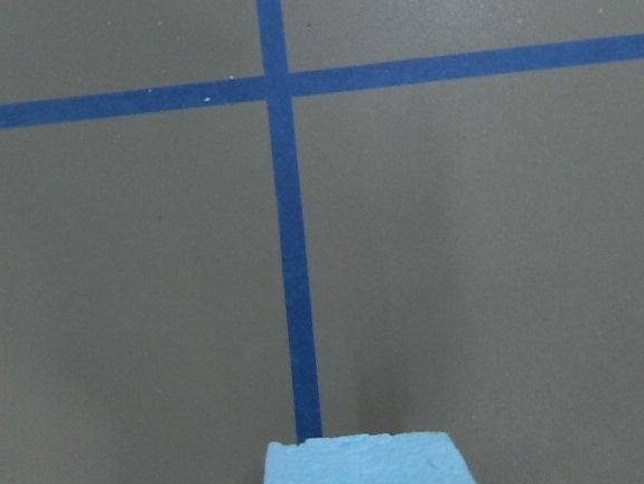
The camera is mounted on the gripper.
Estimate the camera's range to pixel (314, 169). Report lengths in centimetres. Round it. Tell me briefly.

Close to 21 cm.

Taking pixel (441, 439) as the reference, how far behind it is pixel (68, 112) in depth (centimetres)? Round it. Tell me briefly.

Approximately 5 cm.

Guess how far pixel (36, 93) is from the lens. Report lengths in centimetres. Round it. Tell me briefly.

Roughly 21 cm from the viewpoint.

